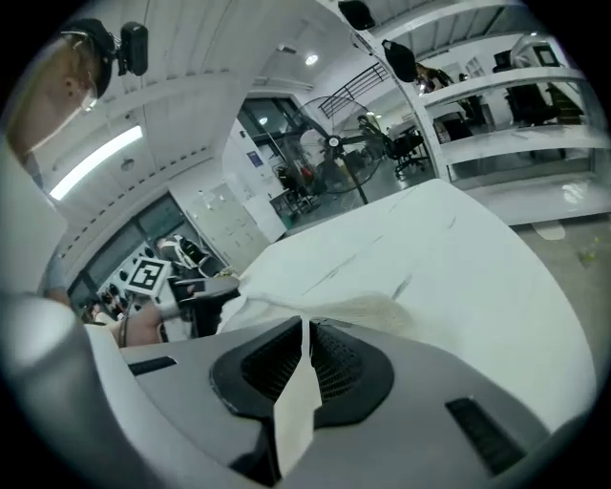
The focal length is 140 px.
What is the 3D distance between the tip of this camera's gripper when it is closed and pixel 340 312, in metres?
0.08

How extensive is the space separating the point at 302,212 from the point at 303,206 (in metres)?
0.22

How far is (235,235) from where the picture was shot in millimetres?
2501

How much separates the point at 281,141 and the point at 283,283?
5.28m

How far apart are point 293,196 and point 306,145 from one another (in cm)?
276.6

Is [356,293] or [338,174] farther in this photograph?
[338,174]

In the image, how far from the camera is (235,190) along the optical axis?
2.62 meters

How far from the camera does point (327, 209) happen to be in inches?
105.78

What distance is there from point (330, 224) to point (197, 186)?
3.31 m

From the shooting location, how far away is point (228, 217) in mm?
2438

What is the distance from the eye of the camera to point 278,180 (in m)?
3.63

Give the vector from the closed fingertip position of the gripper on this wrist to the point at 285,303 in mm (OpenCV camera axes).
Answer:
(-29, 43, 135)

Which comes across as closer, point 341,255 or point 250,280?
point 341,255

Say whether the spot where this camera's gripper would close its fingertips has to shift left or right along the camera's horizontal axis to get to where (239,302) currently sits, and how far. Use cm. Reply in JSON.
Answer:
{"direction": "left", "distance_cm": 17.0}

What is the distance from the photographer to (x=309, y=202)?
12.654ft

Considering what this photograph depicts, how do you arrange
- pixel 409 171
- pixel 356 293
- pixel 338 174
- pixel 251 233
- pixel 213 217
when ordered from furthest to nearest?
pixel 251 233 → pixel 213 217 → pixel 409 171 → pixel 338 174 → pixel 356 293

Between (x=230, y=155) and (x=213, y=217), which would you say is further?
(x=230, y=155)

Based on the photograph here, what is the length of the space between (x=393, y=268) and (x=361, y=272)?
0.152 ft

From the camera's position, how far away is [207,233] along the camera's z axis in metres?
2.21

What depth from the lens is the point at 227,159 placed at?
2806 millimetres

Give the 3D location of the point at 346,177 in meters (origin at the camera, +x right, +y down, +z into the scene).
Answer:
(0.324, -0.580, 1.090)

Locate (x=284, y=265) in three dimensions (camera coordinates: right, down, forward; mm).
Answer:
(-58, 46, 385)

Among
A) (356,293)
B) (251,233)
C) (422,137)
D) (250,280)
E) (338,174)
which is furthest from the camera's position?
(251,233)

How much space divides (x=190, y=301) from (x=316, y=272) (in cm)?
21.9

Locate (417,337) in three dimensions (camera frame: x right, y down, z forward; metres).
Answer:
(0.093, 0.075, 0.092)

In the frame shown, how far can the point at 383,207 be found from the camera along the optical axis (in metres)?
0.33

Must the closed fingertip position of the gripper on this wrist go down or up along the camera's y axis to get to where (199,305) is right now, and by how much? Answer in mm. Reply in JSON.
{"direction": "down", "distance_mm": 37}
